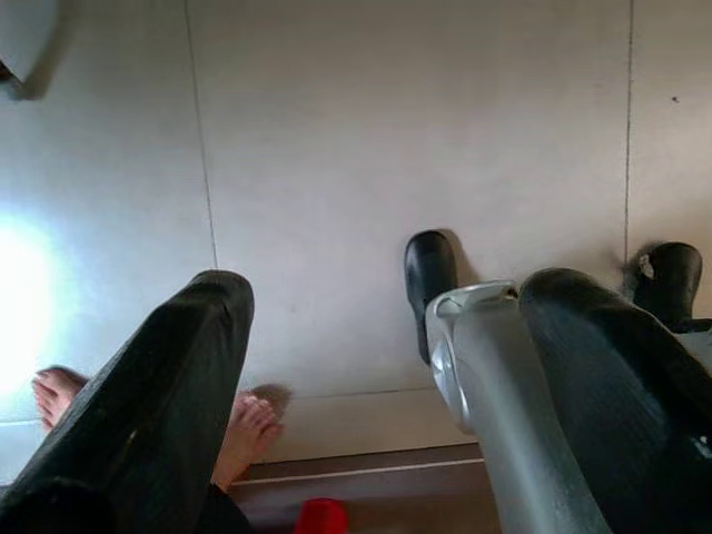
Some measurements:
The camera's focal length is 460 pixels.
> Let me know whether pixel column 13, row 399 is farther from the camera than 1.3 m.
no
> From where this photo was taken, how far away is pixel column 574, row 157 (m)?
0.603
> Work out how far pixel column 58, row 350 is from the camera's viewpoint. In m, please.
0.670
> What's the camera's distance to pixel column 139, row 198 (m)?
0.620
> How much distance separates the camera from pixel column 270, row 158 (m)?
0.609
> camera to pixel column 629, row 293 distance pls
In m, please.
0.650
